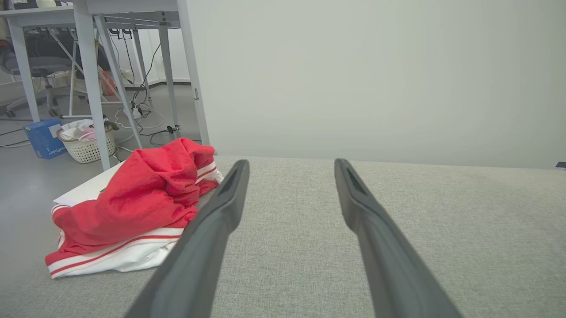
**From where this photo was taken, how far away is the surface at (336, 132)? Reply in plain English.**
Seen from the camera, the surface at (336, 132) lies at a depth of 26.3 in.

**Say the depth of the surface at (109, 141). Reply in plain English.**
Along the camera's viewing axis, the surface at (109, 141) is 46.7 in out.

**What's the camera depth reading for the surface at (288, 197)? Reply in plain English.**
Seen from the camera, the surface at (288, 197) lies at a depth of 13.6 in.

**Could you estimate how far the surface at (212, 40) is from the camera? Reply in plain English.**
The z-distance from the camera to the surface at (212, 40) is 23.3 in.

